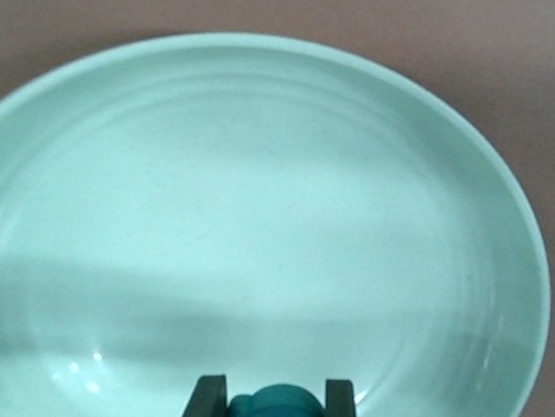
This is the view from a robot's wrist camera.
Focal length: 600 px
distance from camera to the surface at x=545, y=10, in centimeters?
~17.1 cm
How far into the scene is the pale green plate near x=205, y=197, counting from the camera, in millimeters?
~186 mm
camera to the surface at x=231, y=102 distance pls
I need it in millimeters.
~171 mm
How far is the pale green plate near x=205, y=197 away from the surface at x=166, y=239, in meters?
~0.019 m
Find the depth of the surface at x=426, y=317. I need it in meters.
~0.208 m
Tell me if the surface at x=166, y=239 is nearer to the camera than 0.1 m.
no
